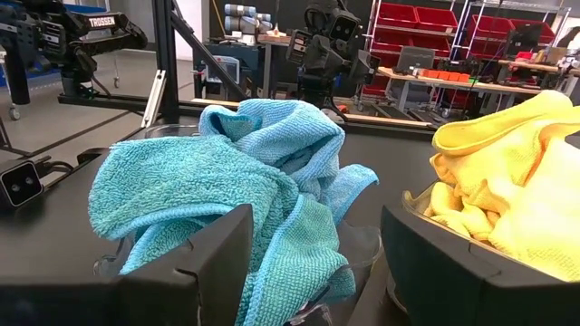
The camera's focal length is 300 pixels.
Prompt: In the direction the gripper is pointing, how far off is the turquoise towel @ (281, 130)?
A) 243 mm B) 119 mm
Response: B

Prompt: sideways move needed to align with the yellow cloth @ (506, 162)?
A) 185 mm to the left B) 185 mm to the right
Response: B

Prompt: Would you say the turquoise towel @ (281, 130) is left or right of the gripper?
A) right B) left
Response: B

Prompt: how far in front of the tool tip is the yellow cloth, along the approach
A) 154 mm B) 72 mm
Response: A

